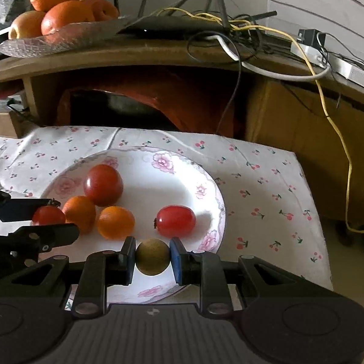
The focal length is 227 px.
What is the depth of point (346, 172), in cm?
29.6
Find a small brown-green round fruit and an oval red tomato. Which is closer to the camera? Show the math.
Small brown-green round fruit: at (152, 257), depth: about 12.6 cm
Oval red tomato: at (176, 220), depth: about 19.2 cm
Comparison: 12.6 < 19.2
Answer: small brown-green round fruit
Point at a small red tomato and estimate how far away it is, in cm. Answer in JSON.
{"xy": [48, 216], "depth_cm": 16.2}
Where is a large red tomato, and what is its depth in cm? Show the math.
Position in the image: (103, 185)
Opposite edges: (97, 206), (110, 165)
Span in the image = sqrt((110 - 97)^2 + (206 - 165)^2) = 43 px
Real span: about 4.2 cm
Distance from the camera = focal length * real span / span in the image = 227 * 4.2 / 43 = 22.2 cm
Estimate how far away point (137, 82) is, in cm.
38.1
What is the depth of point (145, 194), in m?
0.245
